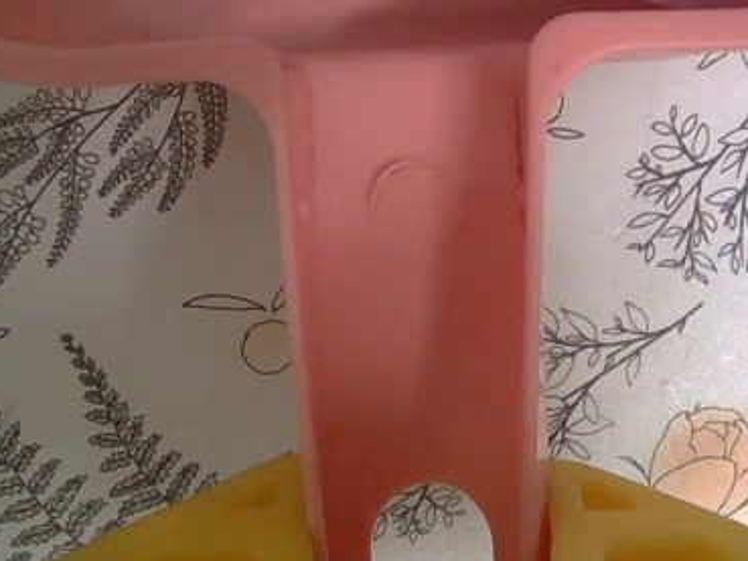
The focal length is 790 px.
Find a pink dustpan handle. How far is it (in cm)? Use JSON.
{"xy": [412, 246], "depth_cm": 7.5}
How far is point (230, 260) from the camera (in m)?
0.114
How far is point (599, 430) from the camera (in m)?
0.114
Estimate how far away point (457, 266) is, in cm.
7.5
